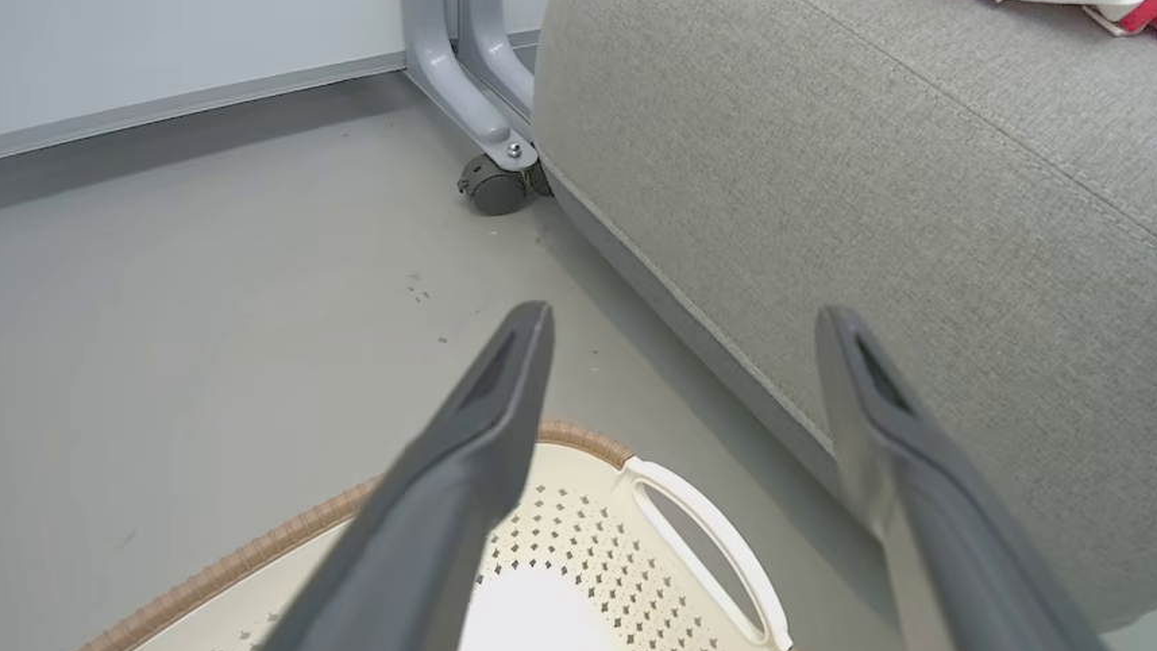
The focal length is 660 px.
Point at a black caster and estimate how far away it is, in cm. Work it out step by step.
Location: (493, 187)
Endpoints: (462, 174), (524, 204)
Size in pixels = sqrt((524 - 462)^2 + (204 - 174)^2) = 69 px
Real size: about 6.5 cm
Distance from the camera = focal length * real size / size in pixels = 660 * 6.5 / 69 = 62.2 cm
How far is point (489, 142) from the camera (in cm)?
63.8
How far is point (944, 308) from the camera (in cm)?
32.1
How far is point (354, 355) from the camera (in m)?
0.521
